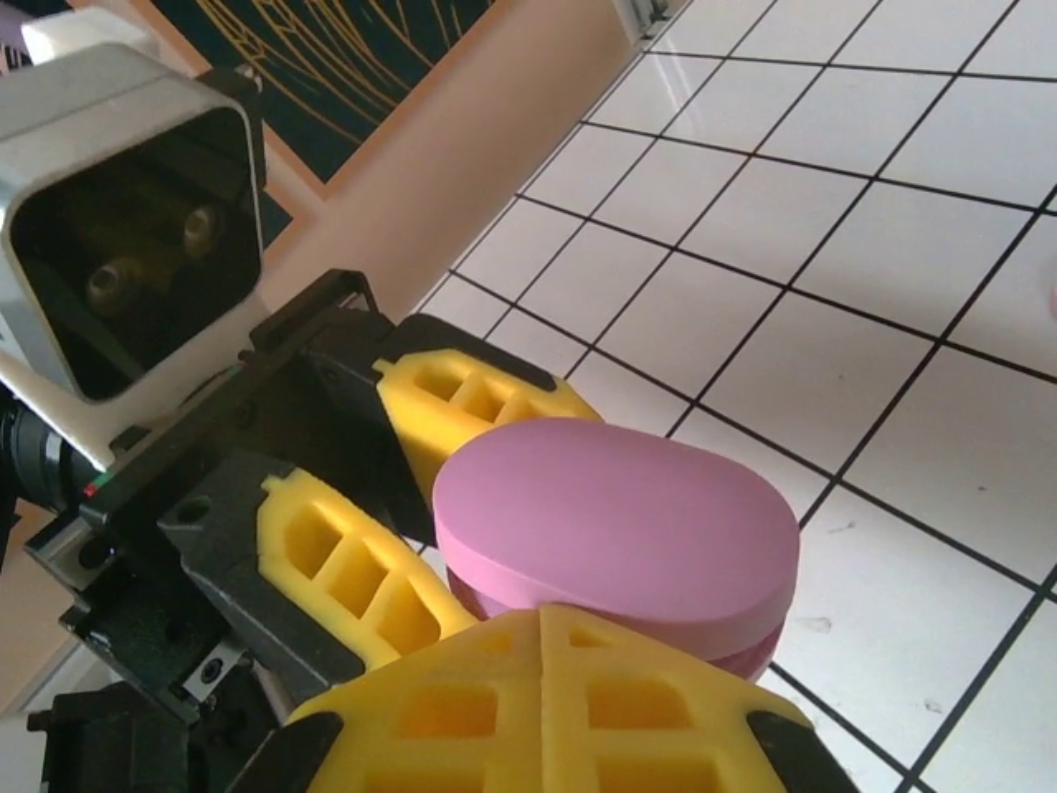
Question: Checking: how far is the glossy white tile @ column 820, row 370 from my camera right now? Round it. Spell it out.
Answer: thirty-nine centimetres

Question: What's the actual width across the glossy white tile @ column 820, row 370? Round it. Spell it out.
Answer: nine centimetres

